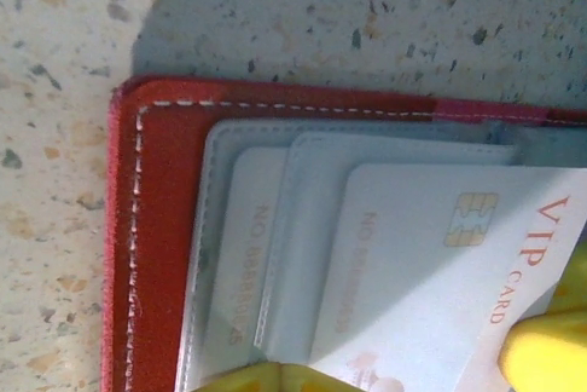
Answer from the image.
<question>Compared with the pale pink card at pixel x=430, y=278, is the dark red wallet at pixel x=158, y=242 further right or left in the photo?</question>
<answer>Left.</answer>
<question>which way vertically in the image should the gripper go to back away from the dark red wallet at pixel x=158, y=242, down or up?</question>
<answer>Down.</answer>
